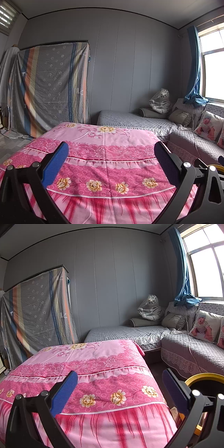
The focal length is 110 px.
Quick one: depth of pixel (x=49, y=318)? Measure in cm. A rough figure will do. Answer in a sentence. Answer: I'd estimate 141 centimetres.
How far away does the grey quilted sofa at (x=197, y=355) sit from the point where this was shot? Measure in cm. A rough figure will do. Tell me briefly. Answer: 61 centimetres or so.
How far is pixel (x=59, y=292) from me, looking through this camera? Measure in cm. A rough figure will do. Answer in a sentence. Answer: I'd say 135 centimetres.
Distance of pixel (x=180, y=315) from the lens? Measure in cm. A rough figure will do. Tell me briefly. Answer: 143 centimetres from the camera.
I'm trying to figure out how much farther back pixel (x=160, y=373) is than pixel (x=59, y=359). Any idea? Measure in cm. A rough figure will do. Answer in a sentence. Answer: That's about 60 centimetres.
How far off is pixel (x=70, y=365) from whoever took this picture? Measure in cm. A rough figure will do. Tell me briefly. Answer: Roughly 45 centimetres.
